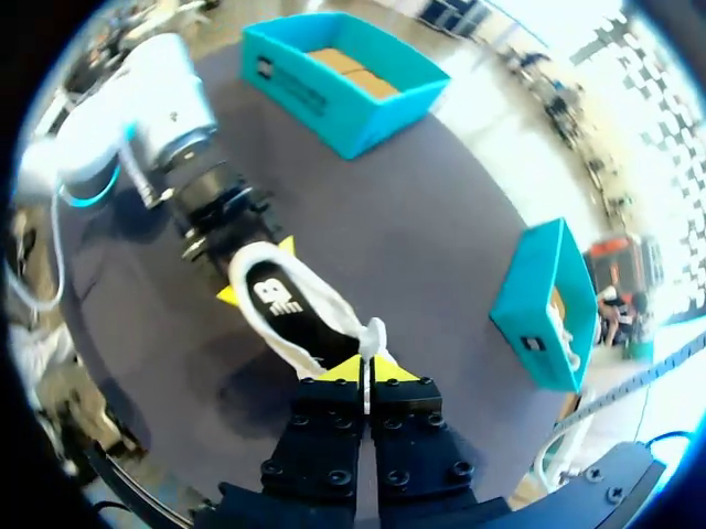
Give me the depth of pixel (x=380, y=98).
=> around 44 centimeters
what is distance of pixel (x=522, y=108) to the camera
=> around 119 centimeters
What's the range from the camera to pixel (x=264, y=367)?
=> around 28 centimeters
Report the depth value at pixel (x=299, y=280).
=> around 26 centimeters
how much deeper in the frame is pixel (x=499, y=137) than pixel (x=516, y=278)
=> around 112 centimeters
